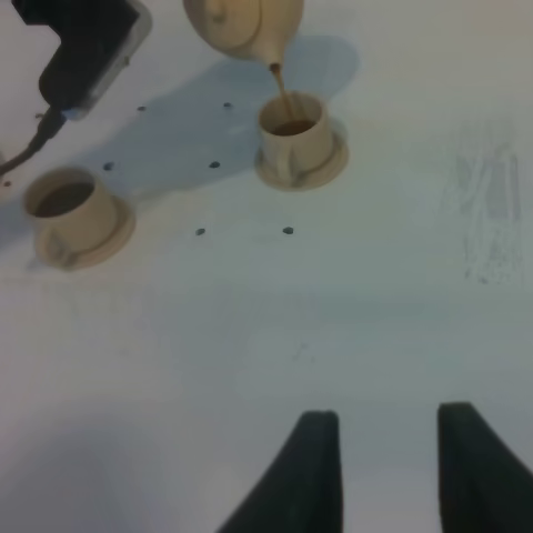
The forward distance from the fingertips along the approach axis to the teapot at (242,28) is 0.334 m.
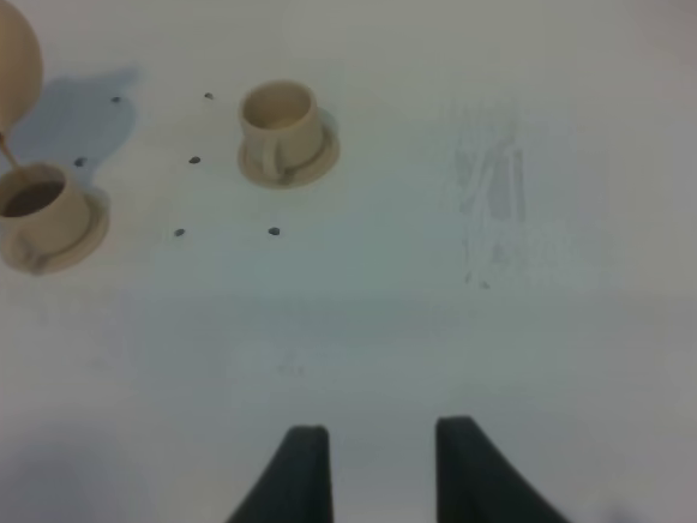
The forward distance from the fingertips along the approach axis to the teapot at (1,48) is 0.328 m.
